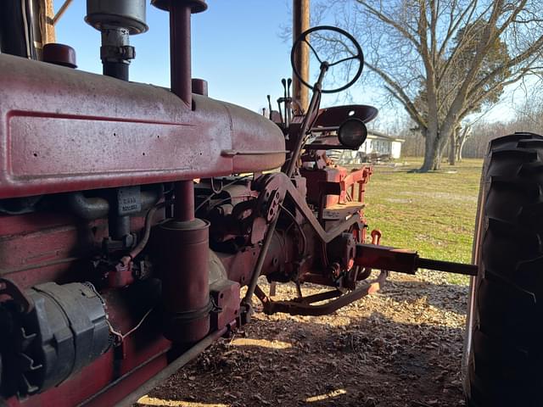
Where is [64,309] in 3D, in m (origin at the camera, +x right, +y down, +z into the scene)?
(-0.44, 0.22, 0.93)

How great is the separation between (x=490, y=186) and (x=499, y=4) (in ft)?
60.5

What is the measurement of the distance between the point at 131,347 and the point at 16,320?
1.35 feet

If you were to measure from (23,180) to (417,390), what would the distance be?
2181 millimetres

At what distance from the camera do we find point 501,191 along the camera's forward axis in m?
1.79

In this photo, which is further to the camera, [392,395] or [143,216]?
[392,395]

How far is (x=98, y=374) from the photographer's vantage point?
3.70 feet

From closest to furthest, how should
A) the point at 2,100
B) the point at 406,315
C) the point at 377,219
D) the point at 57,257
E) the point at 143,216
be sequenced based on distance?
the point at 2,100
the point at 57,257
the point at 143,216
the point at 406,315
the point at 377,219

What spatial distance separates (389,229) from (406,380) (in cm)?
464

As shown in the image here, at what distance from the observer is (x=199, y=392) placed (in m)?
2.29

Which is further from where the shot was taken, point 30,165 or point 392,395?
point 392,395

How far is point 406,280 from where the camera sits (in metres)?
4.11

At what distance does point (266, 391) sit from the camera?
91.2 inches

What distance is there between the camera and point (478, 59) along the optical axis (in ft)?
61.3

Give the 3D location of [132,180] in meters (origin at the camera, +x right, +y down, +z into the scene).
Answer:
(-0.33, -0.06, 1.04)

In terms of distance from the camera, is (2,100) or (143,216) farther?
(143,216)

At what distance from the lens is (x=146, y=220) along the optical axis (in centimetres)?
125

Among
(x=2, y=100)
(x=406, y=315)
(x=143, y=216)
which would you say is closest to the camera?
(x=2, y=100)

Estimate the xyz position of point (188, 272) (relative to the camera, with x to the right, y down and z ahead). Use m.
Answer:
(-0.23, 0.19, 1.20)

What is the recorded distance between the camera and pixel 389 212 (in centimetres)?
873

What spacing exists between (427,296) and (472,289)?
1370mm

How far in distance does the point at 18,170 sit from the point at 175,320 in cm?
60

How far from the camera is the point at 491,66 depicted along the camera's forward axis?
798 inches
